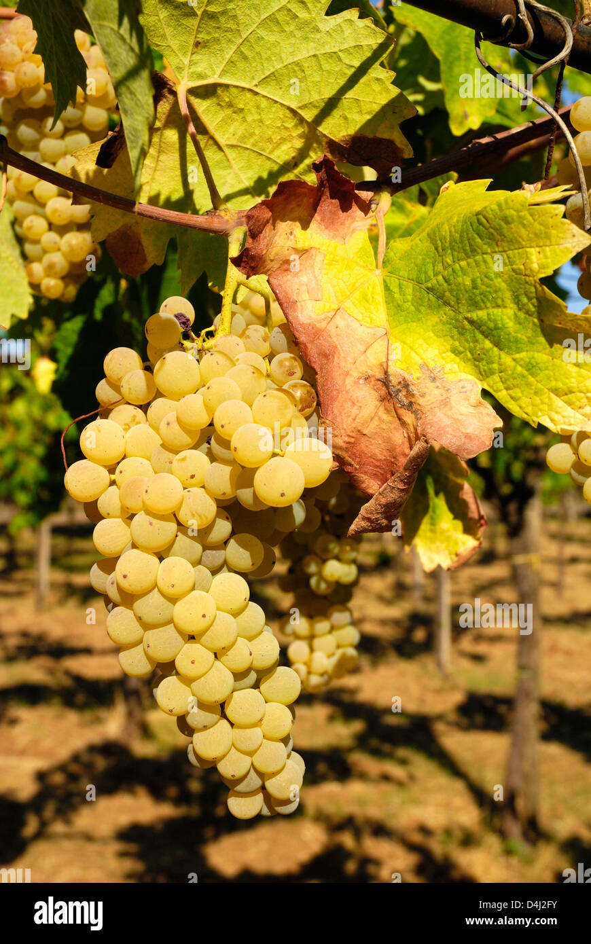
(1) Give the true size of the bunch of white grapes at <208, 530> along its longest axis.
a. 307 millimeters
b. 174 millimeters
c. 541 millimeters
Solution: b.
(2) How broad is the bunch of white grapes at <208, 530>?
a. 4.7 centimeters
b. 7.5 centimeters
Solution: b.
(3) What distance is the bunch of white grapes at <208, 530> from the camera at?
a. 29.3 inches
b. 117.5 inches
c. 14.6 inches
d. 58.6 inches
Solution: c.
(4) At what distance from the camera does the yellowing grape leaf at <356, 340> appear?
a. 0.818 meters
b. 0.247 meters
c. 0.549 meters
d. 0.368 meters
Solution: d.
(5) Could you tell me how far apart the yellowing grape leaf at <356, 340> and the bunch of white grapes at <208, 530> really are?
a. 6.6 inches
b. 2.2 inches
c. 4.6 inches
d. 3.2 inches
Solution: d.
